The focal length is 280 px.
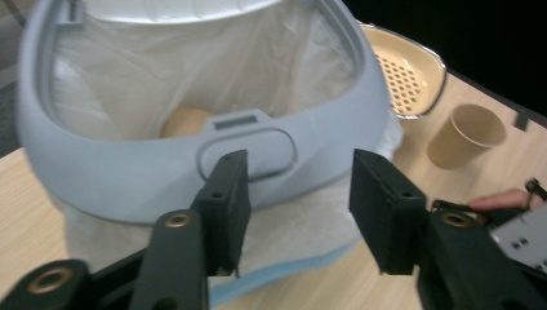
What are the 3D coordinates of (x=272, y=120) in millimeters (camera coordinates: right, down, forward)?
(0, -16, 130)

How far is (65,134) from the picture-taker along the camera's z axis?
11.8 centimetres

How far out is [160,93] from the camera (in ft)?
0.833

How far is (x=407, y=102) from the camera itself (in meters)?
0.351

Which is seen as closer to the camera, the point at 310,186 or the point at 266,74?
the point at 310,186

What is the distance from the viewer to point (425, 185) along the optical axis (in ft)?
1.331

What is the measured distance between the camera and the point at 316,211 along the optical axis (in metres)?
0.138

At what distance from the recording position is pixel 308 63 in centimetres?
22.6

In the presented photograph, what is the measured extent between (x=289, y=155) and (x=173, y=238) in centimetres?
7.0

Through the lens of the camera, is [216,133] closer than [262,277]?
Yes

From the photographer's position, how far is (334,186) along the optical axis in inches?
5.20

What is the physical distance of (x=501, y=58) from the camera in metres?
0.628

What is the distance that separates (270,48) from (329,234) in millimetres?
176

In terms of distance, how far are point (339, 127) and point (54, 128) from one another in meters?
0.127

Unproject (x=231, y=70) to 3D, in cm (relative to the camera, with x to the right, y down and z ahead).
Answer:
(-4.1, -8.3, 27.4)

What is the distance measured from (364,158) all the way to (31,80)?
158mm

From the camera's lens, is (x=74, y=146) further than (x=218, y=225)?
Yes

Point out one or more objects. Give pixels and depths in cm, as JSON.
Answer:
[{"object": "bag", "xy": [194, 63], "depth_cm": 25.5}, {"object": "bin", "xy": [194, 160], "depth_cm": 11.8}]
